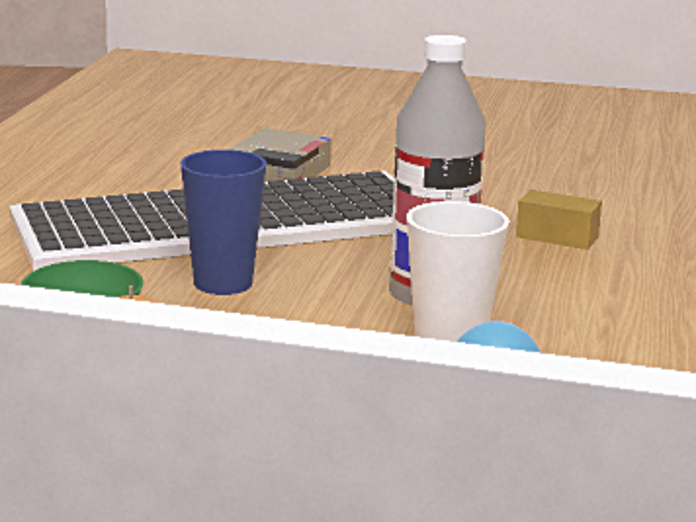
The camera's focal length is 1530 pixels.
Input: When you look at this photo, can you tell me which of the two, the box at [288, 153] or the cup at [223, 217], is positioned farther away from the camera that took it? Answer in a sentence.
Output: The more distant is the box.
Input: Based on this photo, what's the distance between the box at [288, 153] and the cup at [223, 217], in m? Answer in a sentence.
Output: It's about 0.29 m.
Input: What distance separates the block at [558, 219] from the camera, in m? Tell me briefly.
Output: Somewhere near 1.32 m.
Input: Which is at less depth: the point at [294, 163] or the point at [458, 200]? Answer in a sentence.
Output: The point at [458, 200] is in front.
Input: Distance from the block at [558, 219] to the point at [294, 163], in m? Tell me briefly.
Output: Best guess: 0.26 m.
